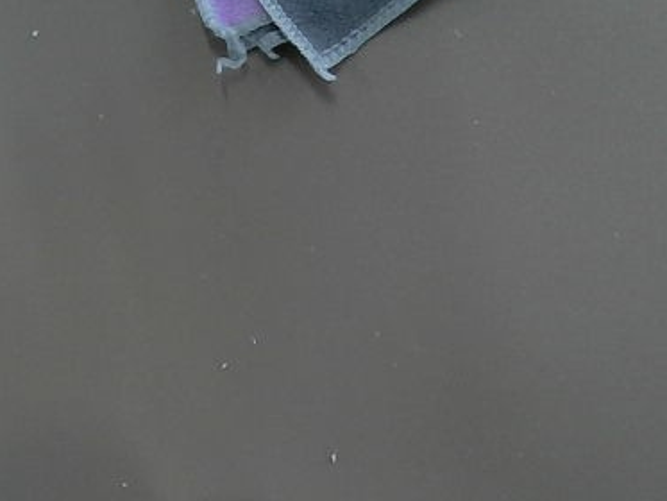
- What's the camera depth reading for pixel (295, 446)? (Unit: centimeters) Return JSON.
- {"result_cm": 30.8}
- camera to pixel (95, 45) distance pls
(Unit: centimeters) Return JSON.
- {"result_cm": 32.5}
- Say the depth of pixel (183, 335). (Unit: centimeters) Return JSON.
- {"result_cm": 31.8}
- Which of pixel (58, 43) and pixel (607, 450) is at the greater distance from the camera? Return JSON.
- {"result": "pixel (58, 43)"}
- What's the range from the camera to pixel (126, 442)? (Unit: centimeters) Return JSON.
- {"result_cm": 32.3}
